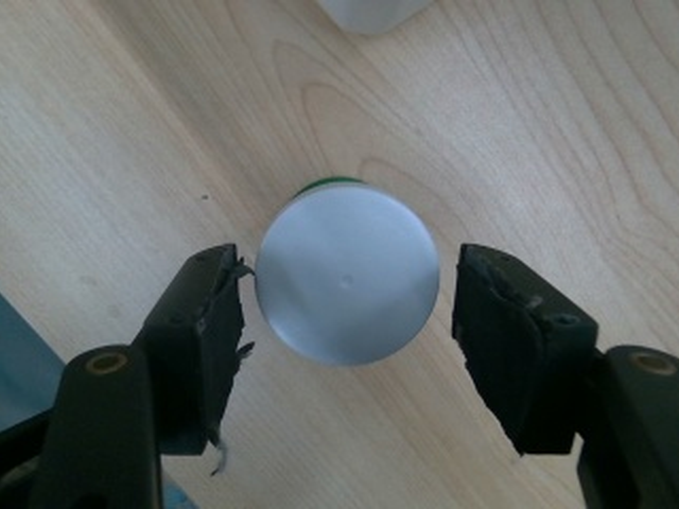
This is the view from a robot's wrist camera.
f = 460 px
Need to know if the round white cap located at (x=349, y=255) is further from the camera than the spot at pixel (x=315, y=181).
No

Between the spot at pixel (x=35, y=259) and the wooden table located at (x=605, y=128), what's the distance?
The real-world distance between the spot at pixel (x=35, y=259) and the wooden table located at (x=605, y=128) is approximately 7.5 in.

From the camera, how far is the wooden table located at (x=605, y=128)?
Relative to the camera, the wooden table located at (x=605, y=128) sits at a depth of 5.8 in.

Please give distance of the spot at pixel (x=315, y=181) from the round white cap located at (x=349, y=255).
A string stretched from the spot at pixel (x=315, y=181) to the round white cap located at (x=349, y=255) would measure 2.6 in.

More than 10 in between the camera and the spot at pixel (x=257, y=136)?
No

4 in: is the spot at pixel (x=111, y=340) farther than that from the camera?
Yes

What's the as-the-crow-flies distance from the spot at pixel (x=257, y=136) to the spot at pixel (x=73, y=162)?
Going straight from the spot at pixel (x=257, y=136) to the spot at pixel (x=73, y=162) covers 2.4 in.

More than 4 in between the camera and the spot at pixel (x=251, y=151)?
Yes

